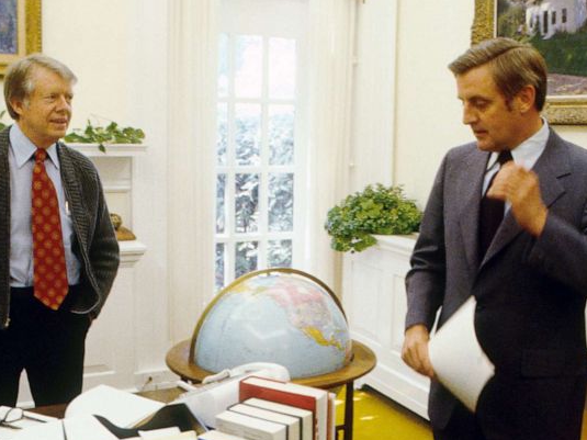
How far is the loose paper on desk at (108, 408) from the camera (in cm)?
215.6
